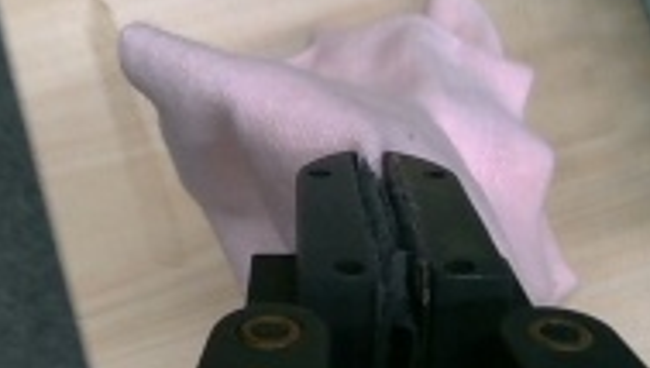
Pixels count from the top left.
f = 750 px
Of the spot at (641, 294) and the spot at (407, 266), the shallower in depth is the spot at (407, 266).
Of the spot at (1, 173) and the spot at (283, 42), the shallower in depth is the spot at (283, 42).
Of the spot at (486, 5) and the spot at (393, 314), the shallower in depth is the spot at (393, 314).
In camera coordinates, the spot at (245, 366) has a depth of 6.8 centimeters.
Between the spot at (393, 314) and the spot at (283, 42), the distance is 15.7 centimeters.
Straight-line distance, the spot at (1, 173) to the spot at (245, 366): 87.1 centimeters.
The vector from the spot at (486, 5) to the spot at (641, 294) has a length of 10.0 centimeters.
